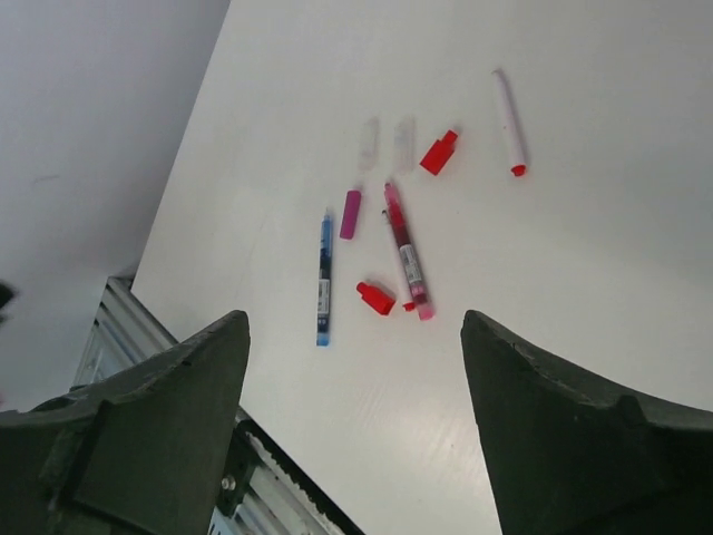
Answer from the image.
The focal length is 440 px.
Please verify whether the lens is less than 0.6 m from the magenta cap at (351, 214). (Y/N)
Y

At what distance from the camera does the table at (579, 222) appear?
Depth: 0.269 m.

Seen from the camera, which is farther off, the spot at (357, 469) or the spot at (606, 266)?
The spot at (357, 469) is further.

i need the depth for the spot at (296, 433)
Roughly 0.385 m.

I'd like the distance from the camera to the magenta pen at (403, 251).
Somewhere near 0.335 m.

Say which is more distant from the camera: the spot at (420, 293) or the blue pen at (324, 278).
I think the blue pen at (324, 278).

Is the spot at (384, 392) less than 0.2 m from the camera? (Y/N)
N

